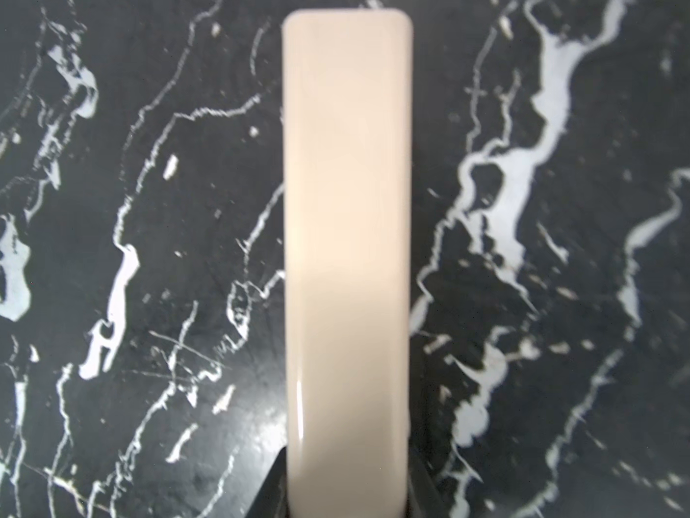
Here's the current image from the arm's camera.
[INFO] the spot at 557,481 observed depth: 3in
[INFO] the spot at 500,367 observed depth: 4in
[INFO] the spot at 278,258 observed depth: 4in
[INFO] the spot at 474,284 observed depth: 4in
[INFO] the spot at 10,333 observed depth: 5in
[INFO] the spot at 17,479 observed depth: 5in
